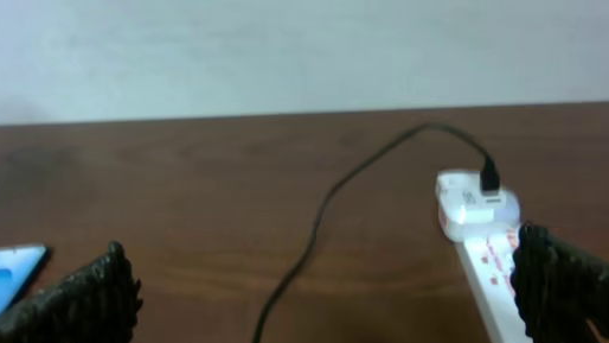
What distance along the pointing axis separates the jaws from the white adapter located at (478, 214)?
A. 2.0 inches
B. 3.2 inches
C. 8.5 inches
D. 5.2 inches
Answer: C
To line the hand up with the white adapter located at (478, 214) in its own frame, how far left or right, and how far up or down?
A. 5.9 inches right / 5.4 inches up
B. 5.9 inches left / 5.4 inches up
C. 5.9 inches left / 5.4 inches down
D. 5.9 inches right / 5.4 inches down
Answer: D
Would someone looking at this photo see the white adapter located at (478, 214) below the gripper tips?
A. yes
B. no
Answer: B
